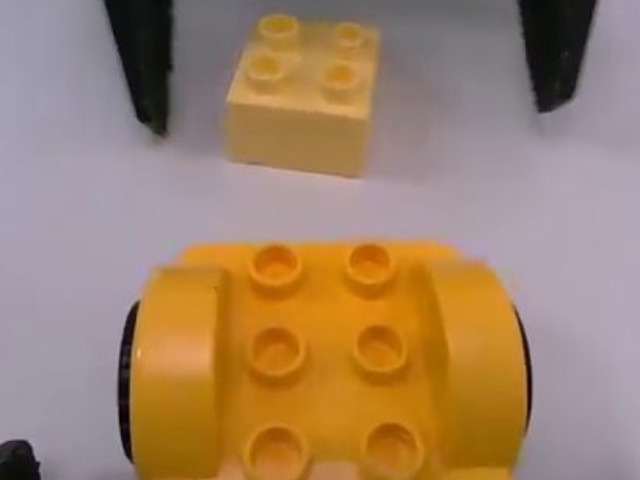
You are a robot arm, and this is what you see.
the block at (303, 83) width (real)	3.2 cm.
